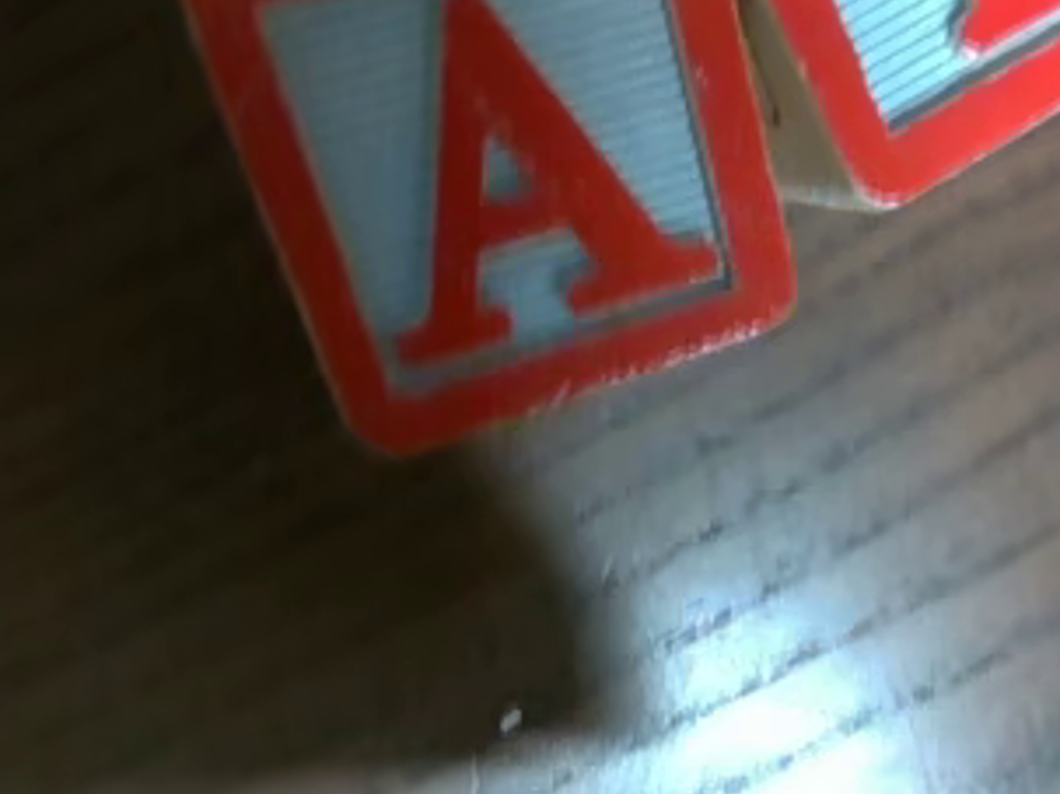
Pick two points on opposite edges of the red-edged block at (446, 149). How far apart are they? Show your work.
Physical size: about 3.0 cm
Endpoints: (263, 211), (744, 50)
Size in the image = sqrt((744 - 263)^2 + (211 - 50)^2) = 507 px
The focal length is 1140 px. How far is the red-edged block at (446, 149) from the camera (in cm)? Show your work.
Distance from the camera = focal length * physical size / size in the image = 1140 * 3.0 / 507 = 6.7 cm
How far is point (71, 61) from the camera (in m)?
0.085
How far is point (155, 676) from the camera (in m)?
0.102
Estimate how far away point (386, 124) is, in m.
0.064
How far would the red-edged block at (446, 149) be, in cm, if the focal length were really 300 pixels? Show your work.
Distance from the camera = focal length * physical size / size in the image = 300 * 3.0 / 507 = 1.8 cm
